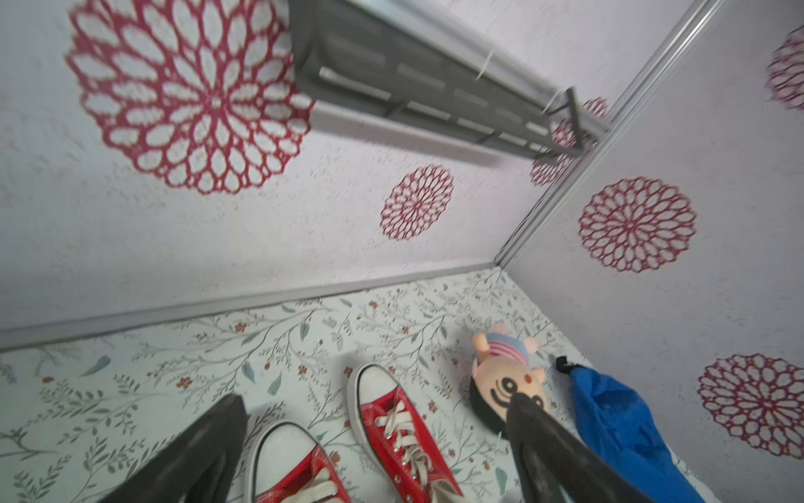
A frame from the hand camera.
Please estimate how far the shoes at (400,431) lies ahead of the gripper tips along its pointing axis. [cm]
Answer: Around 15.7 centimeters to go.
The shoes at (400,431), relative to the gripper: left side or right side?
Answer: Pretty sure it's right.
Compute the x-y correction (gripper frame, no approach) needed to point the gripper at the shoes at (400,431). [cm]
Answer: Shift 2.3 centimeters right and 26.4 centimeters down.
